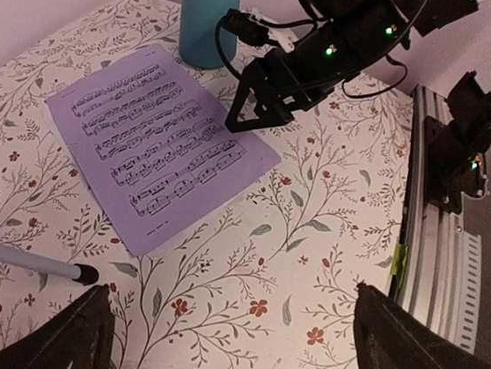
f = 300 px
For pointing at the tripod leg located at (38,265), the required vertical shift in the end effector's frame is down.
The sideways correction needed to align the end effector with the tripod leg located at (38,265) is 152 millimetres left.
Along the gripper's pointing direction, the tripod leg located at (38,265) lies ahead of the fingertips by 71 millimetres.
